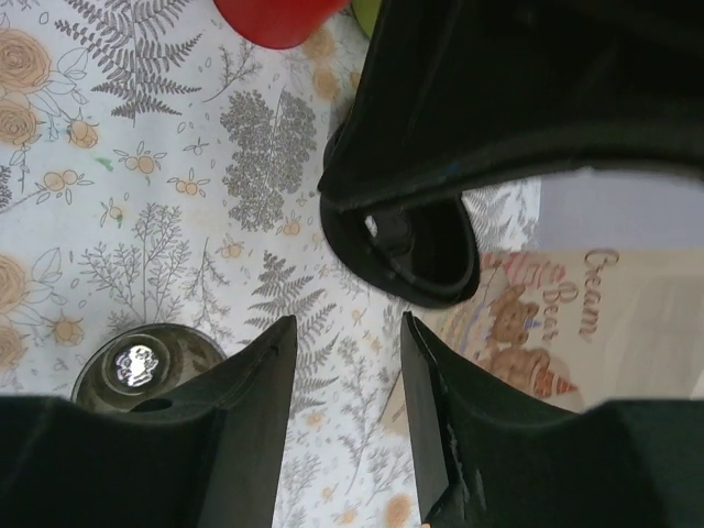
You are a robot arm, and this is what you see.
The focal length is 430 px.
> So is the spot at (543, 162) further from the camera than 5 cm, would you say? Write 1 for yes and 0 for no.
1
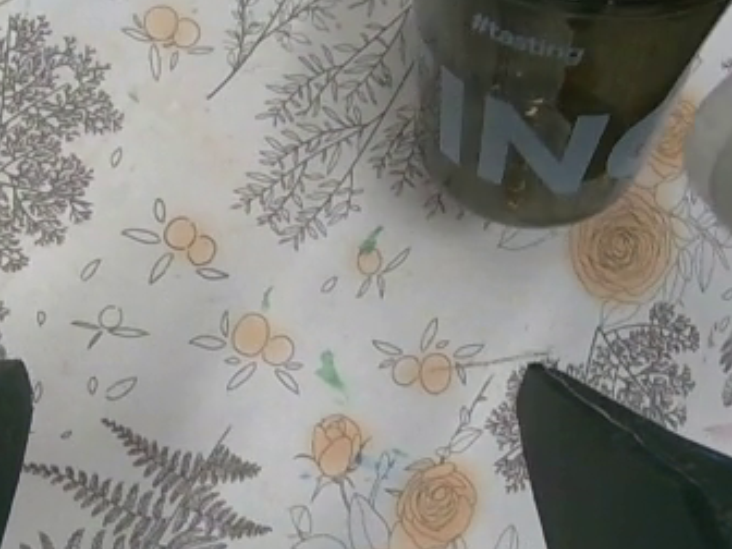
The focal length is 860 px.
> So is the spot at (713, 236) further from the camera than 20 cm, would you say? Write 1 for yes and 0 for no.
1
